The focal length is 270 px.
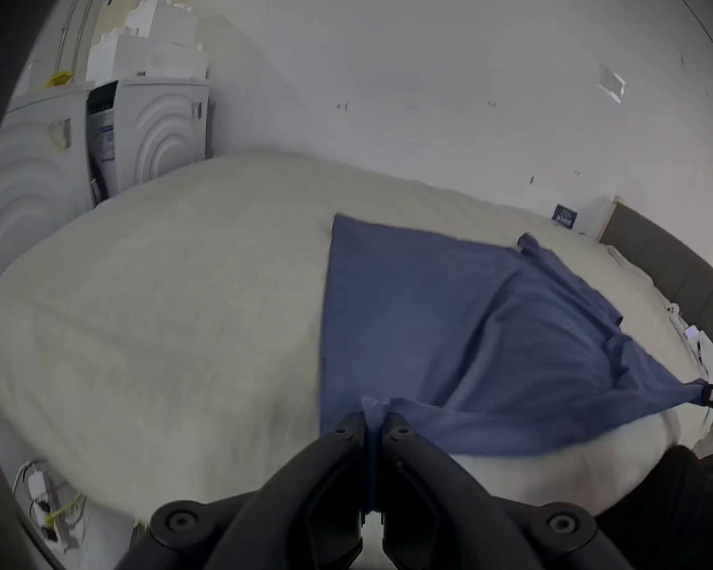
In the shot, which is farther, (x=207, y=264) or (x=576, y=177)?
(x=576, y=177)

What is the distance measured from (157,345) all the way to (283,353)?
0.414ft

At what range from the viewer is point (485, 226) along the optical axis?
67.8 centimetres

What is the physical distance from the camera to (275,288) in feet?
0.992

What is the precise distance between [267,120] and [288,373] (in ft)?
4.066

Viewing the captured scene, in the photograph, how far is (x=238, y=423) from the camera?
17.2cm

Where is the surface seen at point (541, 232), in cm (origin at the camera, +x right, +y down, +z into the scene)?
(70.5, -21.1, 84.8)

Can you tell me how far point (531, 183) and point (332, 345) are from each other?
1.394m

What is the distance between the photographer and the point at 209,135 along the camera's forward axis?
108.0 centimetres

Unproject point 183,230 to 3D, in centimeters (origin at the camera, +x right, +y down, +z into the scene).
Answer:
(-28.6, -9.3, 37.8)

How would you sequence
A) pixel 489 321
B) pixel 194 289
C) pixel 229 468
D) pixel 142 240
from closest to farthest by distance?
1. pixel 229 468
2. pixel 194 289
3. pixel 489 321
4. pixel 142 240

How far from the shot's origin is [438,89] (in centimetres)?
93.3

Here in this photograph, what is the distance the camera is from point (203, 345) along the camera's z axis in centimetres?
21.9

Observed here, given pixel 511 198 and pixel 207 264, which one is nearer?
pixel 207 264

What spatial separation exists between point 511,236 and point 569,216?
971 millimetres

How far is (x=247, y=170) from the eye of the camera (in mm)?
720

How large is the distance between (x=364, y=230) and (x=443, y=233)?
19.6cm

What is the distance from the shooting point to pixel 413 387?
0.713 ft

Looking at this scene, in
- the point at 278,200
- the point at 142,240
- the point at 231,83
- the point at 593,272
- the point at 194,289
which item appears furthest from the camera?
the point at 231,83

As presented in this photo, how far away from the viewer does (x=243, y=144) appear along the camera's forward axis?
111.2cm

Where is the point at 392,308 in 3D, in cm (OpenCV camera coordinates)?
(4.2, 2.7, 30.3)

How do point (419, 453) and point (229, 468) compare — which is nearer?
point (419, 453)

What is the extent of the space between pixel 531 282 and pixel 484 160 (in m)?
0.957
